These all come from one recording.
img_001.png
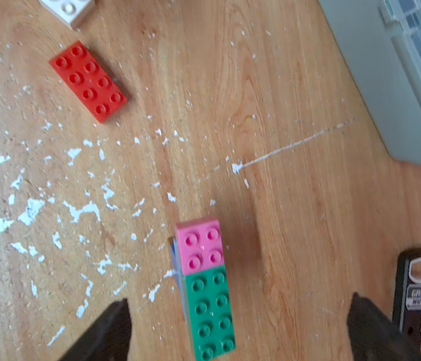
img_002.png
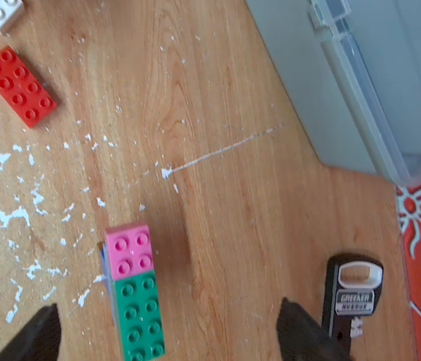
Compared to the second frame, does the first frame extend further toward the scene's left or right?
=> left
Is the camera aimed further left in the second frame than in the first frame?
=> no
